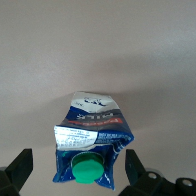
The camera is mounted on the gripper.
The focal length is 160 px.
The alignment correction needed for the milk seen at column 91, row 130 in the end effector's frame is 1.3cm right and 3.9cm up.
